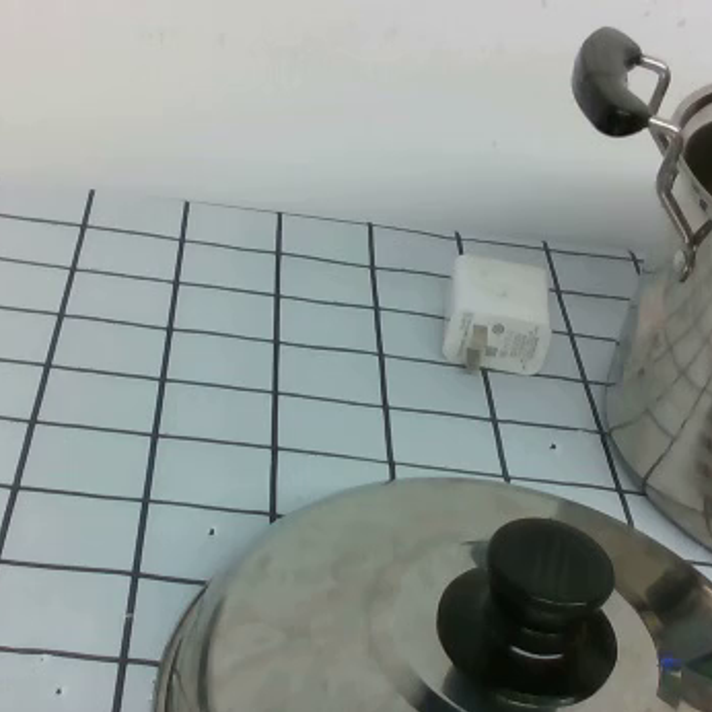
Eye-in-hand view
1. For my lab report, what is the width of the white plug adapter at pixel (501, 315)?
49 millimetres wide.
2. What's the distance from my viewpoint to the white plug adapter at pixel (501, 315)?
Maybe 581 millimetres.
